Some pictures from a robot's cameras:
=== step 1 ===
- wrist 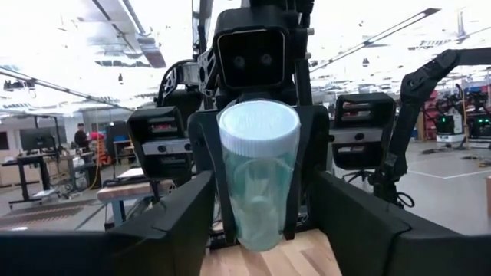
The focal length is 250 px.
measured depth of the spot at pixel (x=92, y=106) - 4.9 m
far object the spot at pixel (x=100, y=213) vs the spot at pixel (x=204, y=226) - The spot at pixel (x=100, y=213)
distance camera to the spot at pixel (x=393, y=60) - 4.8 m
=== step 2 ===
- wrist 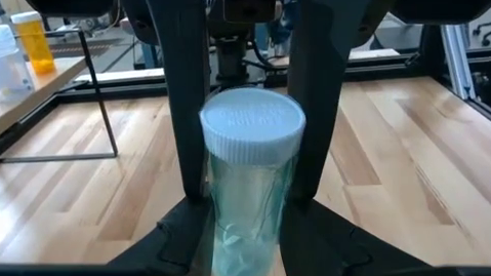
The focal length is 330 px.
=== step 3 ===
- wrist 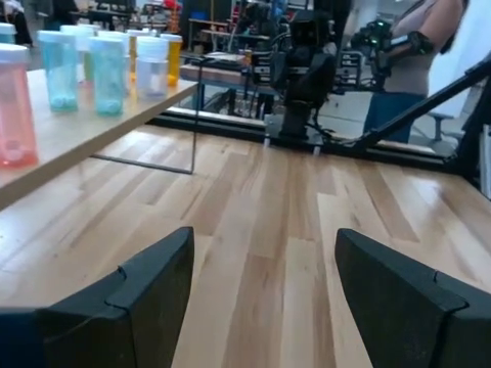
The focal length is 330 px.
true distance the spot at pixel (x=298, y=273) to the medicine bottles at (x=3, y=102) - 0.3 m
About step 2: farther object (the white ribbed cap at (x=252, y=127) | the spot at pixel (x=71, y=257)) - The spot at pixel (x=71, y=257)
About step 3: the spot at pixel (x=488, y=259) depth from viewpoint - 0.4 m
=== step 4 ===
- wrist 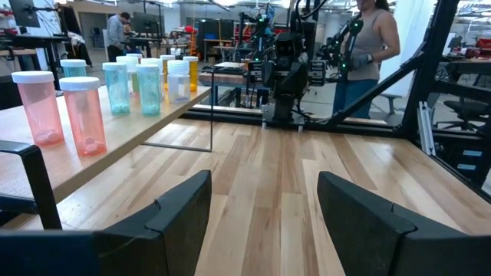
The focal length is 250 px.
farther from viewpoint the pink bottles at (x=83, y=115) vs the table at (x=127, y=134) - The table
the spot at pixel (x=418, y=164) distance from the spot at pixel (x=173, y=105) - 0.5 m
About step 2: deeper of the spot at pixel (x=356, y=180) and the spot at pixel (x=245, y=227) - The spot at pixel (x=356, y=180)
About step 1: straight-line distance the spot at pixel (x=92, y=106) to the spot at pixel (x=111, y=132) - 0.7 m
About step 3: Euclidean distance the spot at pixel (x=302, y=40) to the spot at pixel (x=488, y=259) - 0.4 m
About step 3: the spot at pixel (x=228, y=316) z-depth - 0.3 m
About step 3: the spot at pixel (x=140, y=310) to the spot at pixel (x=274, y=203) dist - 0.4 m
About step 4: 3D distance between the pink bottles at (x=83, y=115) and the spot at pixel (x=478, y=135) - 0.9 m
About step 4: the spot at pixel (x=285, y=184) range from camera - 0.5 m
